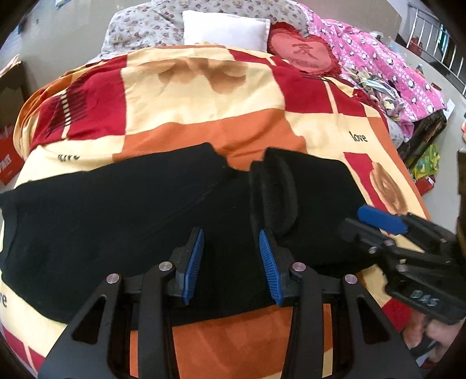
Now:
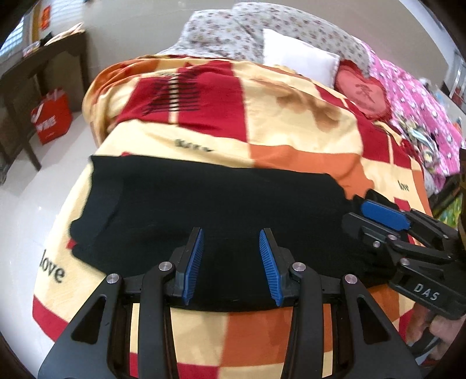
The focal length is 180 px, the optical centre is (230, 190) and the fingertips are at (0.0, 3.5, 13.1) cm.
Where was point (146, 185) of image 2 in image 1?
[26, 210]
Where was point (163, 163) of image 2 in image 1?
[40, 184]
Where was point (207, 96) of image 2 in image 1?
[92, 100]
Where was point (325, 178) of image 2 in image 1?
[198, 150]
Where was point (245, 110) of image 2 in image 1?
[125, 100]
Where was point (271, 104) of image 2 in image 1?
[154, 83]
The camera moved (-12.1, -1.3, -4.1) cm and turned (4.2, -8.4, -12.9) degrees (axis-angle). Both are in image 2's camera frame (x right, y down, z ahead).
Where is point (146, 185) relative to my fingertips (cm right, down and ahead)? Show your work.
Same point in image 1: (26, 210)
Lens distortion: too large to triangulate
Depth ~ 16.7 cm
Right of the camera ~ -8.5 cm
Down from the camera ~ -0.5 cm
Offset = (right, down, depth) - fingertips = (-8.5, -0.5, 16.7) - (0.0, 3.5, 13.1) = (-8.5, -4.0, 3.6) cm
Between the fingers? no
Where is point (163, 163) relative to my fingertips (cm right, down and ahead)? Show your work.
Same point in image 1: (40, 184)
Lens distortion: too large to triangulate
Depth ~ 18.2 cm
Right of the camera ~ -7.2 cm
Down from the camera ~ -3.0 cm
Offset = (right, down, depth) - fingertips = (-7.2, -3.0, 18.2) - (0.0, 3.5, 13.1) = (-7.2, -6.5, 5.1) cm
Between the fingers? no
